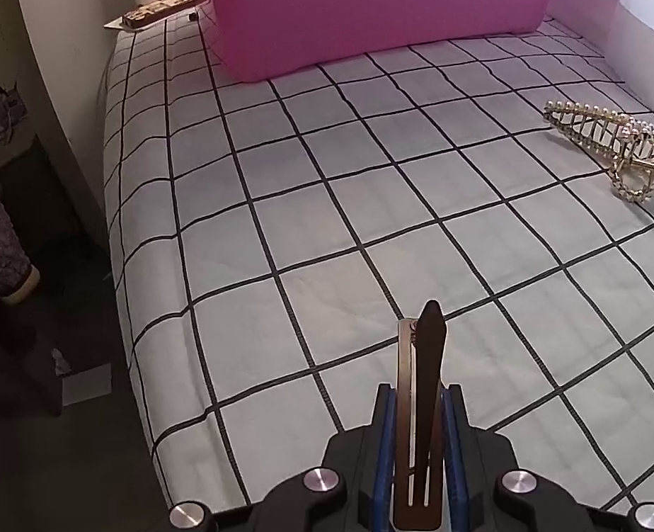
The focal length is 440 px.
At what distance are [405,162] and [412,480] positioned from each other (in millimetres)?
169

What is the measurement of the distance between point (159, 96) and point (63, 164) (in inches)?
34.78

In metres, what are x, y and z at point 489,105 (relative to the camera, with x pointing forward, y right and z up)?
(0.262, 0.104, 0.110)

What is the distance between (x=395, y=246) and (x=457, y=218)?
35mm

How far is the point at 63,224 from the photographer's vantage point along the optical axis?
3.775 feet

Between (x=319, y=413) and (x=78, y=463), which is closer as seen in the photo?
(x=319, y=413)

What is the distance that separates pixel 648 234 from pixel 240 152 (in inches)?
9.17

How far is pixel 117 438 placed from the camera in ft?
3.012

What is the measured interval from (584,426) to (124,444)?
1.046 meters

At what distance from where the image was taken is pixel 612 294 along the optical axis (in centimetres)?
16.3

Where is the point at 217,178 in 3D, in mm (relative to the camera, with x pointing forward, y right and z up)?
(232, -61, 48)

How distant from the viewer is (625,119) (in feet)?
0.665

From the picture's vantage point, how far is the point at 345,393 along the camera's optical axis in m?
0.151

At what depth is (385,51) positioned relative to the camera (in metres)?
0.316

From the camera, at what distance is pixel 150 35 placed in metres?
0.418

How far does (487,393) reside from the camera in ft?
0.473

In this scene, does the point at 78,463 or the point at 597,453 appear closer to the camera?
the point at 597,453

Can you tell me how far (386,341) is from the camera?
16.2 centimetres

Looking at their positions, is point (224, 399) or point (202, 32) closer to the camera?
point (224, 399)

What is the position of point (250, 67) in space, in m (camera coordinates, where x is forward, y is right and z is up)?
(0.287, -0.060, 0.141)

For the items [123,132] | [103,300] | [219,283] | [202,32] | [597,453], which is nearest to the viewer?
[597,453]

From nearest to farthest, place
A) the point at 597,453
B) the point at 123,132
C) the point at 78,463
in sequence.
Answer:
1. the point at 597,453
2. the point at 123,132
3. the point at 78,463

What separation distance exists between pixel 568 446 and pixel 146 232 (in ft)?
0.697
